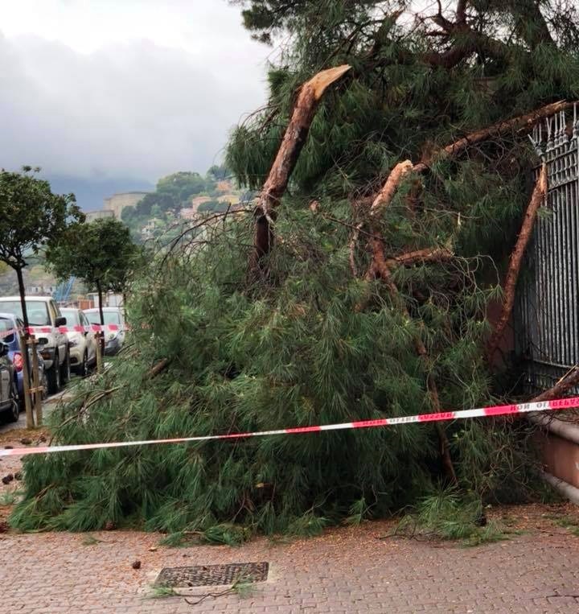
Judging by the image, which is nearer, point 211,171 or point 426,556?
point 426,556

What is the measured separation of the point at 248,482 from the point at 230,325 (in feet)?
3.95

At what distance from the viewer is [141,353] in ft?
23.0

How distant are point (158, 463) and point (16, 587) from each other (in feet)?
4.68

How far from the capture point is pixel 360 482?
617 centimetres

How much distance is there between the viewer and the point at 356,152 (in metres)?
8.45

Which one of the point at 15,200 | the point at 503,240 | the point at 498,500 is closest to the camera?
the point at 498,500

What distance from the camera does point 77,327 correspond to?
21.6 metres

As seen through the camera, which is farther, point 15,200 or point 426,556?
point 15,200

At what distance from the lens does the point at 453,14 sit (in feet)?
29.3

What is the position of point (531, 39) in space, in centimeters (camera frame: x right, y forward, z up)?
(245, 845, 270)

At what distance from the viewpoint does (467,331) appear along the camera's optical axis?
6570mm

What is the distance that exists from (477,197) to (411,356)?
209 centimetres

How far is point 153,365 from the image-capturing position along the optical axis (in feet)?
22.6

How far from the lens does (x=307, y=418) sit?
5.64 metres

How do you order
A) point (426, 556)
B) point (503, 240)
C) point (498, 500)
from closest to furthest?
1. point (426, 556)
2. point (498, 500)
3. point (503, 240)

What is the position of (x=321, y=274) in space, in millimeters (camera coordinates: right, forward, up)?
(231, 6078, 234)

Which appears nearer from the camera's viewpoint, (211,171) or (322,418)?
(322,418)

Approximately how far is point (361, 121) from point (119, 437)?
4.05 meters

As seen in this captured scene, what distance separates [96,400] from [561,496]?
3.87 metres

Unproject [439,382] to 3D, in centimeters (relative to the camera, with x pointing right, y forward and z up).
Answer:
(118, 657, -59)

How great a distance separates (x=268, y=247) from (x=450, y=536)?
8.94 feet

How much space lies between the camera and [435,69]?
8.68m
